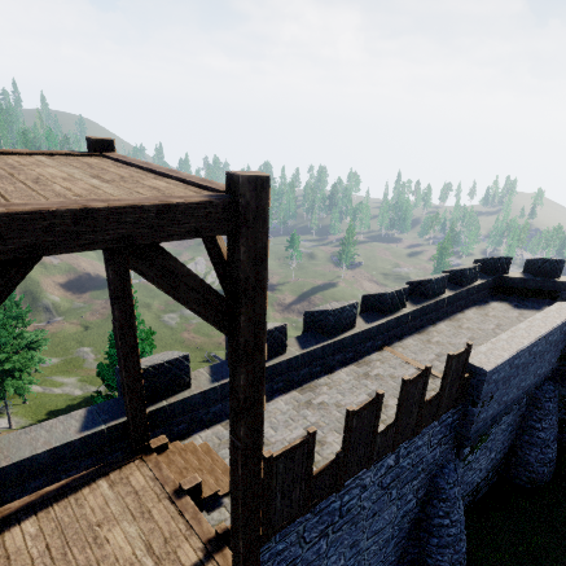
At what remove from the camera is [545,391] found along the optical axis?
1729cm

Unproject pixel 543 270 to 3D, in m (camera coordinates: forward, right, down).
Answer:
(20.03, 13.41, -0.62)

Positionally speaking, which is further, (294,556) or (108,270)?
(294,556)

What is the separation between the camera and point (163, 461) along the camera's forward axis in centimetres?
859

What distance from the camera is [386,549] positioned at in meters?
12.2

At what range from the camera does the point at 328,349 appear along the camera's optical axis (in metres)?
12.9

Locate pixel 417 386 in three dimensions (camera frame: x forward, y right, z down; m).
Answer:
(9.79, 3.38, 2.60)

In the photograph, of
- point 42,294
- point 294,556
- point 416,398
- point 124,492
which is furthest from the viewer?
point 42,294

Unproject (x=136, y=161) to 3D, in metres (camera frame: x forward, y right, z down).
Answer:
(5.97, -1.90, -1.58)

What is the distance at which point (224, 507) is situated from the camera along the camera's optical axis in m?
8.24

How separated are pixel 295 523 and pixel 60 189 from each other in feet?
25.1

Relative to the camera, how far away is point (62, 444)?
8492mm

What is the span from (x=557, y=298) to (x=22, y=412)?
1915 inches

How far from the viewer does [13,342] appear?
138 ft

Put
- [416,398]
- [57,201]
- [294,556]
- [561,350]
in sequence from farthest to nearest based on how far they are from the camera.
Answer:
[561,350], [416,398], [294,556], [57,201]

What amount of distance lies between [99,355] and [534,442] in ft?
204

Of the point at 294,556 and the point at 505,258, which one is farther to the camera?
the point at 505,258

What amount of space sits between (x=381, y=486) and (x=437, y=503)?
384 cm

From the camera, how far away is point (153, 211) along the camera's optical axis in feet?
11.1

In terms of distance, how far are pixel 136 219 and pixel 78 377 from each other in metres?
60.8

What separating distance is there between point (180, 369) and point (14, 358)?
1444 inches

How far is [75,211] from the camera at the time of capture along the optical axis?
10.1ft

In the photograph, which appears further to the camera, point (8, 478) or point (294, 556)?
point (294, 556)
